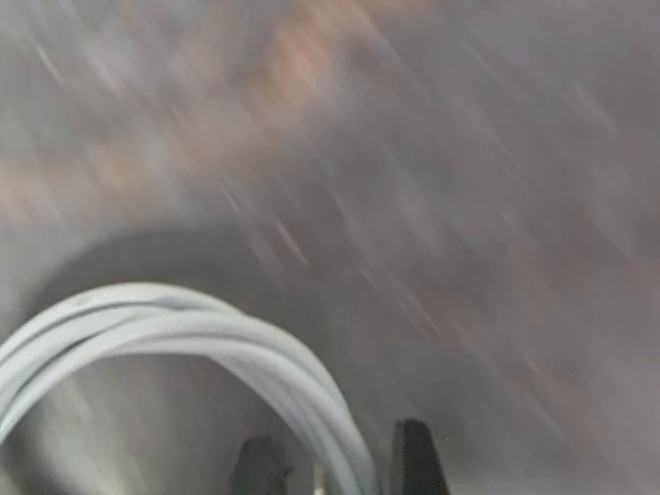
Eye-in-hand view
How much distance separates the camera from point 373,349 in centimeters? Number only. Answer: 11.8
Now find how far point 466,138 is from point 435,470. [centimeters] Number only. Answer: 4.7
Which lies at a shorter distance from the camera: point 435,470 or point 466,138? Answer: point 435,470
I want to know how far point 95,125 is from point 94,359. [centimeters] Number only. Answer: 3.3
